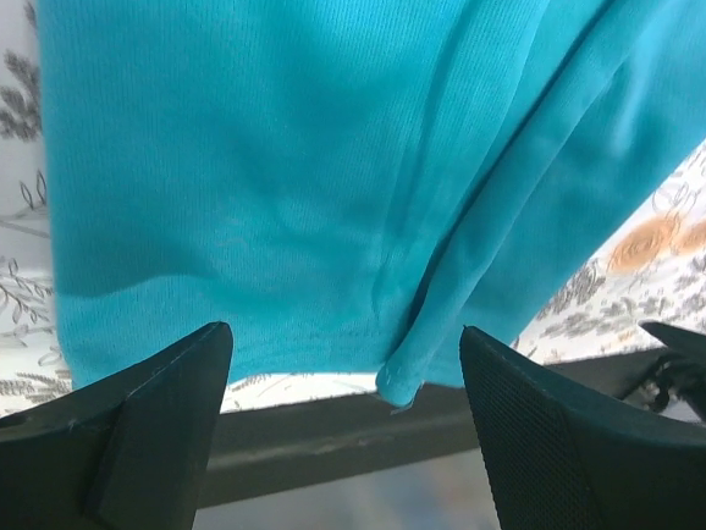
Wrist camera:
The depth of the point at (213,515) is 328 mm.
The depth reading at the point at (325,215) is 160 mm.
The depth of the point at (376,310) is 202 mm.
